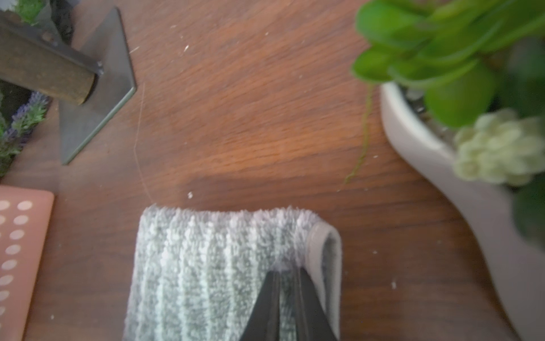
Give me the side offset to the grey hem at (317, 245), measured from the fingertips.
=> Best guess: 1.7 cm to the right.
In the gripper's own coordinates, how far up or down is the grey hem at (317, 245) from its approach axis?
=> 2.0 cm up.
